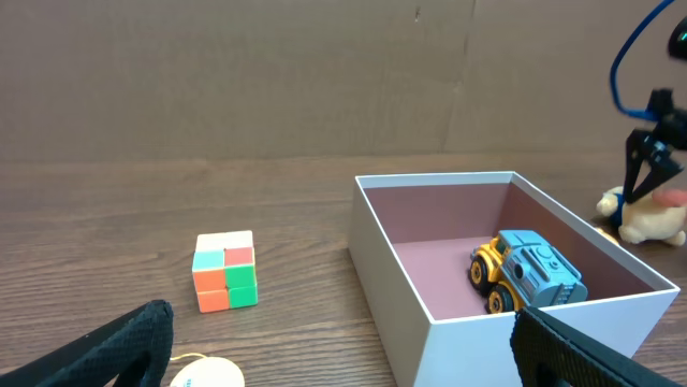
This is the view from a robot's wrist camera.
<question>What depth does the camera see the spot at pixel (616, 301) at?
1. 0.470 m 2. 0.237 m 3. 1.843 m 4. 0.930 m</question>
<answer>2</answer>
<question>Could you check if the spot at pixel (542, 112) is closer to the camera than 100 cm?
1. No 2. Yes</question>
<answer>2</answer>
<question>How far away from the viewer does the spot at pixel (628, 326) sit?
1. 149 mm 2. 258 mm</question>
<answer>2</answer>
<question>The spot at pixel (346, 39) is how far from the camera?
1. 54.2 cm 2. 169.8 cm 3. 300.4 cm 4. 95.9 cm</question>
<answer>1</answer>
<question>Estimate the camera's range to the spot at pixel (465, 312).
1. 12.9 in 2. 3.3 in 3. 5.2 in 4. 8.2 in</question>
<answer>1</answer>
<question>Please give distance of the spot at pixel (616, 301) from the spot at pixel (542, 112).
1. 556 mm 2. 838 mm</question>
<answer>1</answer>
